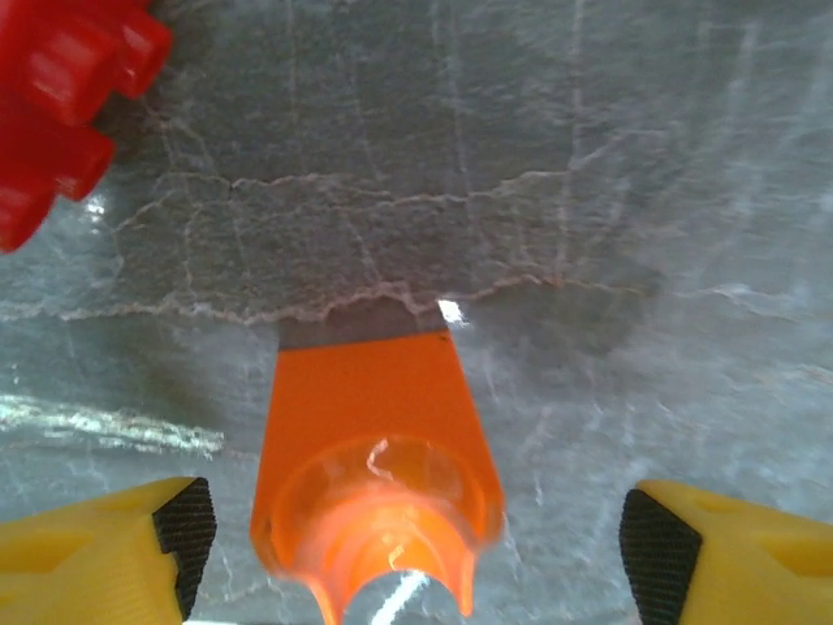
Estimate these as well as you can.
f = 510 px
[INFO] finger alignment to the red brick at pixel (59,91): Left 1.2 inches / up 2.8 inches.
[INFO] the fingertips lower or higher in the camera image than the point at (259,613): Higher.
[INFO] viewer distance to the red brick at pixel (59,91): 1.7 inches.
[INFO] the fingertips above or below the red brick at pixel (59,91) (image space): Below.
